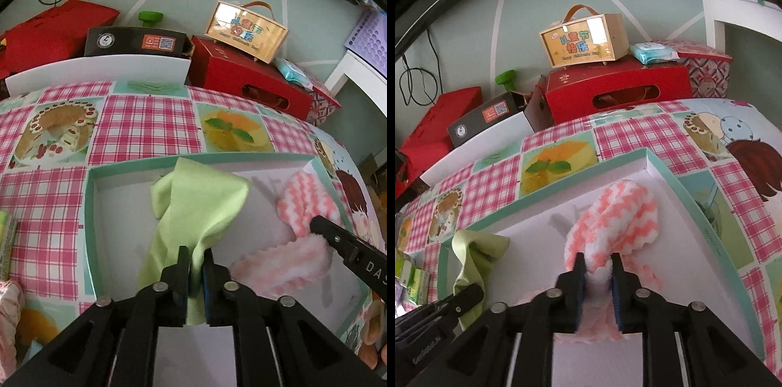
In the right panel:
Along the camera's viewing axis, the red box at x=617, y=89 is 33.8 cm out.
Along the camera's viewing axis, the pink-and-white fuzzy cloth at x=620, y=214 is 13.2 cm out.
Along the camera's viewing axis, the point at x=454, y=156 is 35.7 cm out.
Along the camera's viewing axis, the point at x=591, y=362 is 9.8 cm out.
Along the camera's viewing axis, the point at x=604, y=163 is 18.1 cm out.
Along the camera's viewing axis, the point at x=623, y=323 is 6.0 cm out.
